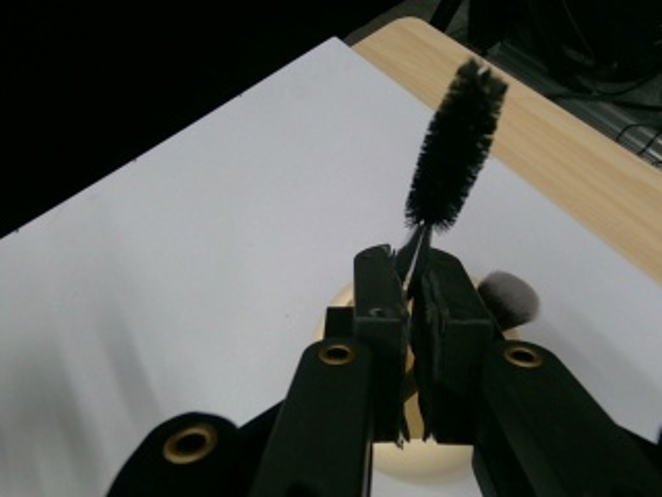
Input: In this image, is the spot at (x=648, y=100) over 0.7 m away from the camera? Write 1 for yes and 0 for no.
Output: 1
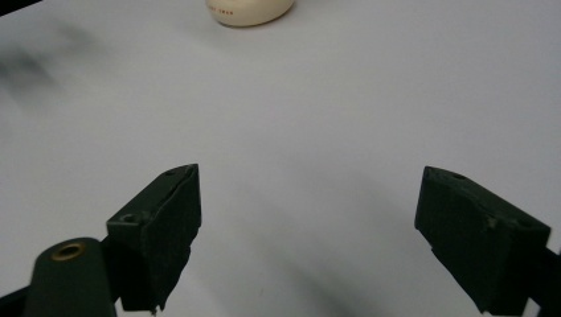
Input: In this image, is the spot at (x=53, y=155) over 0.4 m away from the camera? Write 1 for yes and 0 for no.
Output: 0
